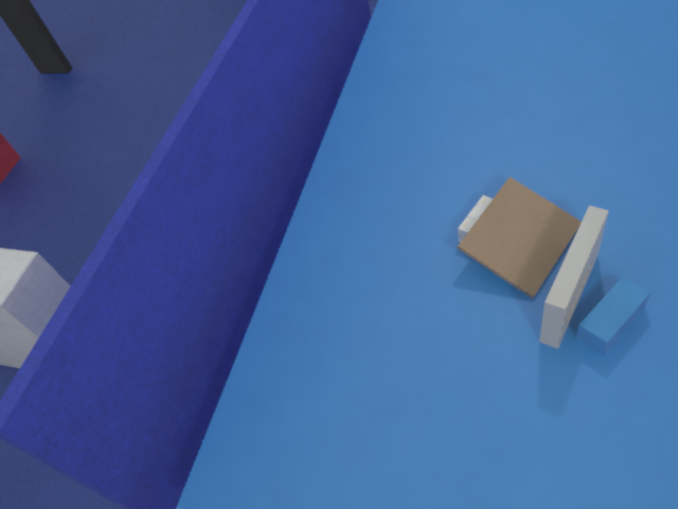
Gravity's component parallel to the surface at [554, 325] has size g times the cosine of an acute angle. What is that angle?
0°.
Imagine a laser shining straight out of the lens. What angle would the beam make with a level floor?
51°.
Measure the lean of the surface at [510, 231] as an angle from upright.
70°.
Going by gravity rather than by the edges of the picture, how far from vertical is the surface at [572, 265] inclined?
90°.
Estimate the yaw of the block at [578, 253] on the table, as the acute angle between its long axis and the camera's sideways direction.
59°.
